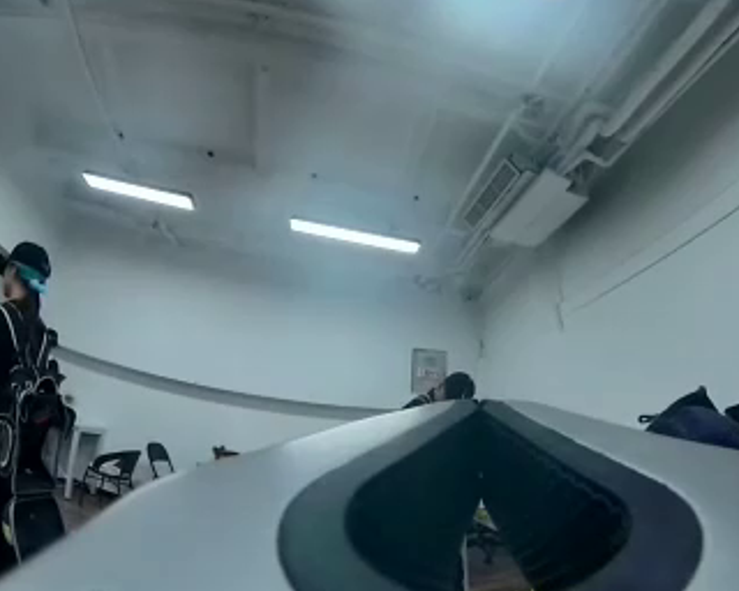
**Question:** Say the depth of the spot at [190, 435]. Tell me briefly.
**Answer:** Roughly 4.07 metres.

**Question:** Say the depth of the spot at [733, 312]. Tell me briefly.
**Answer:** Roughly 1.23 metres.

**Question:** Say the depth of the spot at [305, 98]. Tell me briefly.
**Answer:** Roughly 2.66 metres.

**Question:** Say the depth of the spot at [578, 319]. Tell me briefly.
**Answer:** Roughly 2.65 metres.

